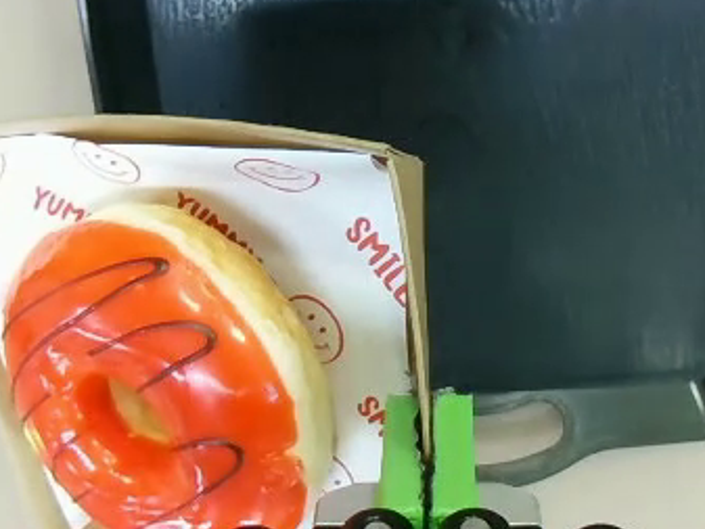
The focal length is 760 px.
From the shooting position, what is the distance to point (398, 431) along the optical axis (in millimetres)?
133

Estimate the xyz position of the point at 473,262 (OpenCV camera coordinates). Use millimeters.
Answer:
(52, -1, 325)

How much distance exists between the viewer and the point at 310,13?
0.286 meters

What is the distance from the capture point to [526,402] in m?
0.354

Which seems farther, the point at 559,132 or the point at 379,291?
the point at 559,132

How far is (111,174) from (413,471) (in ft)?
0.283

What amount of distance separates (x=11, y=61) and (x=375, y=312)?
24.6 centimetres

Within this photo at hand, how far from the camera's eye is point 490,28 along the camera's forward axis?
0.282m

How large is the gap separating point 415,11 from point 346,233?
0.536 feet

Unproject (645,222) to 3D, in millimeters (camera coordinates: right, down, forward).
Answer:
(126, -18, 310)

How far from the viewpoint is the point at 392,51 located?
290 millimetres

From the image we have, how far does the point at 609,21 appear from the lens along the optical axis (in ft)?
0.901

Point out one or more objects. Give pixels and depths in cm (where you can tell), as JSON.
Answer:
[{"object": "black tray", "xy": [582, 72], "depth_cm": 28.5}, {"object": "paper-lined cardboard box", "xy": [402, 189]}, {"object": "glossy red donut", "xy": [162, 379]}]

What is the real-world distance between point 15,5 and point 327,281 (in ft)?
0.780

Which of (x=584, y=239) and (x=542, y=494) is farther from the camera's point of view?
(x=542, y=494)

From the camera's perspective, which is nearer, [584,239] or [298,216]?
[298,216]

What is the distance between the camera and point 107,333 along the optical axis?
0.147m

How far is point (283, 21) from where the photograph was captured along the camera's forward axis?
28.9 cm
